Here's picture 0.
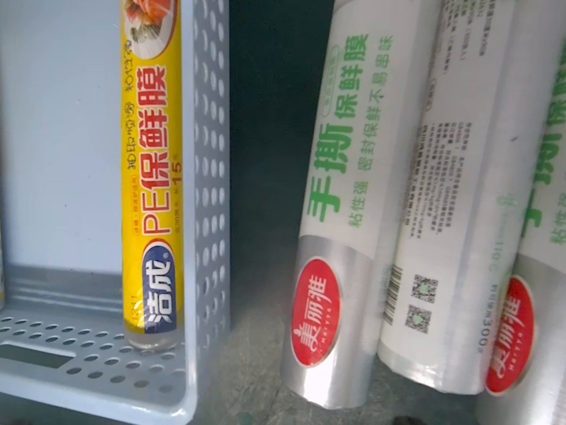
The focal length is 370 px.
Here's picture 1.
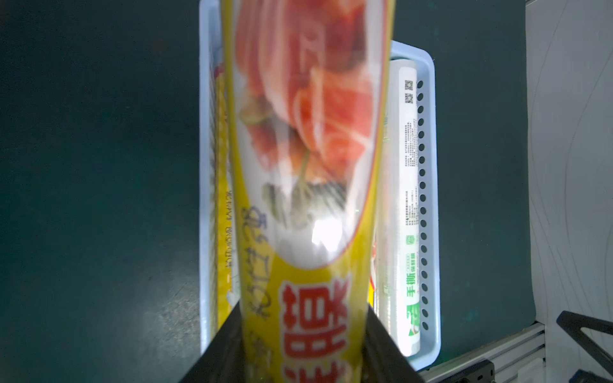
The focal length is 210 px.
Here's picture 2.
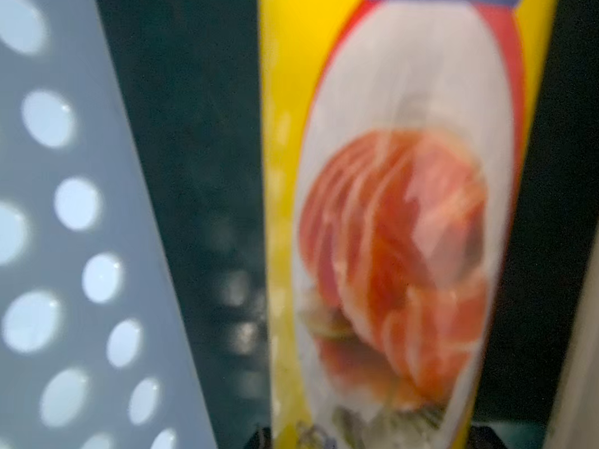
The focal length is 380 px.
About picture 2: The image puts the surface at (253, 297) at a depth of 103 mm.
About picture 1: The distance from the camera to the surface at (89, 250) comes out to 200 mm.
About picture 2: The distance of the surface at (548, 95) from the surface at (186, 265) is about 94 mm.
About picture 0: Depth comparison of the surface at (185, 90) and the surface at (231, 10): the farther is the surface at (231, 10).
